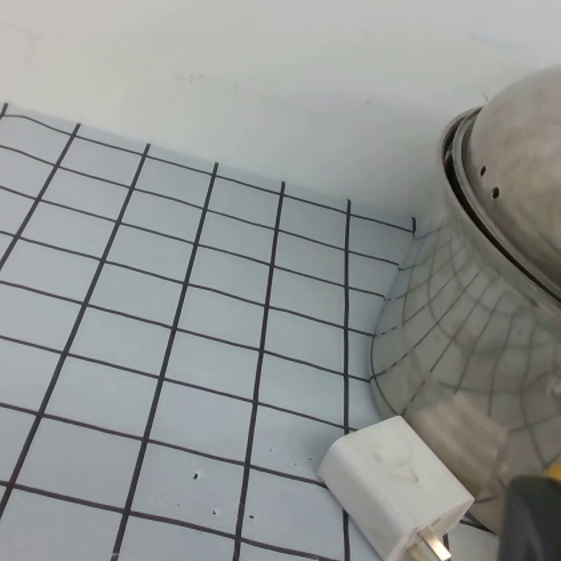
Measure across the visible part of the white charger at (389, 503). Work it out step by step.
True size ~ 5.6 cm
Endpoints: (360, 530), (440, 460)
Size in pixels = sqrt((440 - 360)**2 + (530 - 460)**2) = 106 px
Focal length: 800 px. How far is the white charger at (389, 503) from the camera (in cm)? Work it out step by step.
Distance from the camera = focal length * true size / size in pixels = 800 * 5.6 / 106 = 42.3 cm
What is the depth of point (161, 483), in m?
0.41
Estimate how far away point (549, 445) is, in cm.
39.0
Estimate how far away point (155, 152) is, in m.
0.64
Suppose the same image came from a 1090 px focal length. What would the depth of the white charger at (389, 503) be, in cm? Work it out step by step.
Distance from the camera = focal length * true size / size in pixels = 1090 * 5.6 / 106 = 57.6 cm
